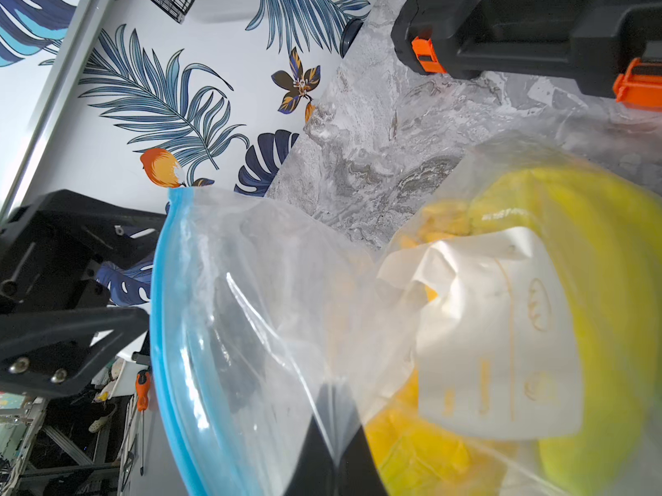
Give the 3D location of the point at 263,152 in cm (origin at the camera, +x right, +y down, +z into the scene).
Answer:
(-16.7, -22.1, 69.0)

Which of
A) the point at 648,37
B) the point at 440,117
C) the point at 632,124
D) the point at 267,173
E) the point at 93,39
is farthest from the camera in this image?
the point at 267,173

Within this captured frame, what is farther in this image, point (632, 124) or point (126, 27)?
point (126, 27)

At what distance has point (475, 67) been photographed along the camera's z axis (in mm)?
298

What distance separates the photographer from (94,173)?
56.7 cm

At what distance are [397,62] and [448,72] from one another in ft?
0.510

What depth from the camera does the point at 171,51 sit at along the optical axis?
0.540 metres

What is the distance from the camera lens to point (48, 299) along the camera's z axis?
16.4cm

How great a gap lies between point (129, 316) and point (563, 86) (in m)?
0.400

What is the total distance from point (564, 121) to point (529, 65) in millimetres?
58

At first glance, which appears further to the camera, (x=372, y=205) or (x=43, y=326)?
(x=372, y=205)

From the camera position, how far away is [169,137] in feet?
1.951

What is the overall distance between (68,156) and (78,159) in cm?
1.4

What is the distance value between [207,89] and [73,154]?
0.281m

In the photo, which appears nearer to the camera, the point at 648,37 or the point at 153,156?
the point at 648,37

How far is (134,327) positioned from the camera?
6.85 inches

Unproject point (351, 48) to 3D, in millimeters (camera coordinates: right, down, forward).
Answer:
(46, -407, 600)

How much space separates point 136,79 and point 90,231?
494mm

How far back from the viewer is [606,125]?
0.224 meters

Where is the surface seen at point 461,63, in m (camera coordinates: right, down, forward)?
(0.150, -0.196, 0.308)

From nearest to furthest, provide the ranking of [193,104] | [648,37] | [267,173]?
[648,37] < [193,104] < [267,173]

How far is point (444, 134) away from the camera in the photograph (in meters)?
0.340

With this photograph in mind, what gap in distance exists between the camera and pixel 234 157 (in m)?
0.668
